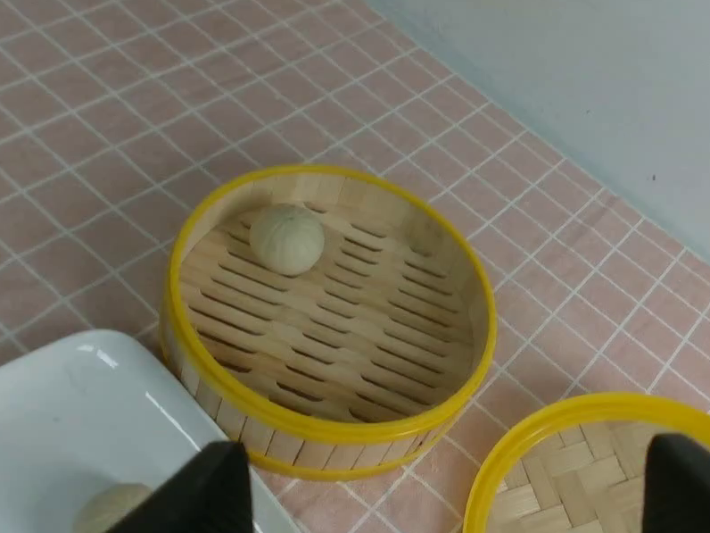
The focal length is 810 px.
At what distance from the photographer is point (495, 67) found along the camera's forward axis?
2.665 feet

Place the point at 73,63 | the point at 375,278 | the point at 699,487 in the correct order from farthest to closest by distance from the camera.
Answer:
the point at 73,63, the point at 375,278, the point at 699,487

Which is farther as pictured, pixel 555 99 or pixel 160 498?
pixel 555 99

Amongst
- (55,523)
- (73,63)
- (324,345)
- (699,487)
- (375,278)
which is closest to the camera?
(699,487)

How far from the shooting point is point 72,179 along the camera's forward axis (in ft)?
2.108

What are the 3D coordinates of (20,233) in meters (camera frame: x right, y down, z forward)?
(-0.238, -0.023, 0.599)

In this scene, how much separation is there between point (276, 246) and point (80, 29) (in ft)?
1.133

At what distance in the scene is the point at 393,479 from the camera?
21.23 inches

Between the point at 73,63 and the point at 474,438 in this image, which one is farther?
the point at 73,63

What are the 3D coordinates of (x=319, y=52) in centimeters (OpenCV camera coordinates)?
(-3.5, -21.6, 82.9)

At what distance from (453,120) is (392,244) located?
0.234 meters

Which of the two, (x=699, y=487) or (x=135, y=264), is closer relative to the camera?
(x=699, y=487)

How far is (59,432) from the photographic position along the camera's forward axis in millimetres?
502

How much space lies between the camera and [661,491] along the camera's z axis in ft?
0.348

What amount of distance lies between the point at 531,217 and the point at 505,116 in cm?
14.3

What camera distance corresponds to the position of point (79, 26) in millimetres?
766

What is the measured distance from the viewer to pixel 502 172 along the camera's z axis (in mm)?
774

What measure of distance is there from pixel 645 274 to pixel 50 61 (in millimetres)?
558

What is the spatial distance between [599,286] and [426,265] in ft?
0.604

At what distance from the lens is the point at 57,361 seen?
1.694 feet

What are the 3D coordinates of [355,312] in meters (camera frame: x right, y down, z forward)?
(0.000, 0.034, 0.583)

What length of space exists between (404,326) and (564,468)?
0.492 ft

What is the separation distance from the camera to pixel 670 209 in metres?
0.757
